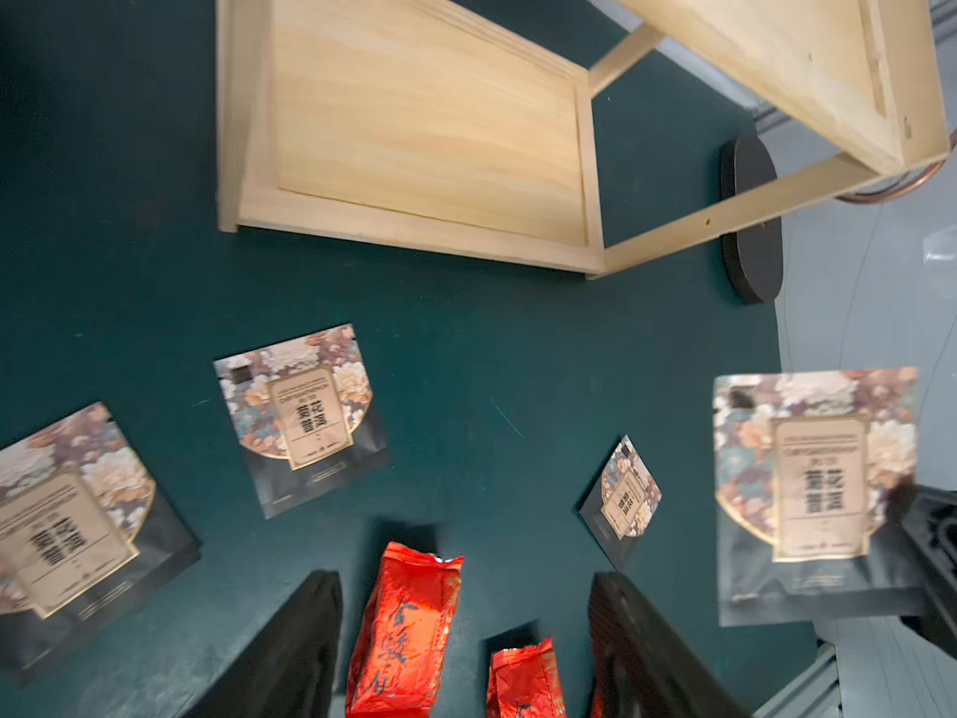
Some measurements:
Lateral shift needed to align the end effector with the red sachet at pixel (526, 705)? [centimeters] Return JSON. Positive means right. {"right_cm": 4.0}
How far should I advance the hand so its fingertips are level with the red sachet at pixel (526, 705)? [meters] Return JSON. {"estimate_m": 0.092}
